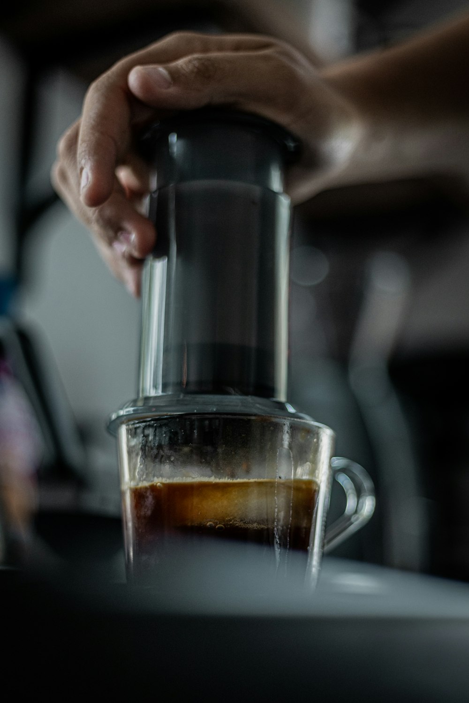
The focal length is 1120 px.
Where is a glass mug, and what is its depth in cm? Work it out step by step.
Location: (234, 487)
Edge pixels: (122, 485), (373, 491)
Span in pixels = sqrt((373 - 122)^2 + (491 - 485)^2) = 251 px
Actual span: about 11.6 cm
Depth = focal length * actual span / span in pixels = 1120 * 11.6 / 251 = 51.8 cm
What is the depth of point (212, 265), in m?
0.542
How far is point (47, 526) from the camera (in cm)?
76.3
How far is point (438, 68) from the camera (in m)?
0.688
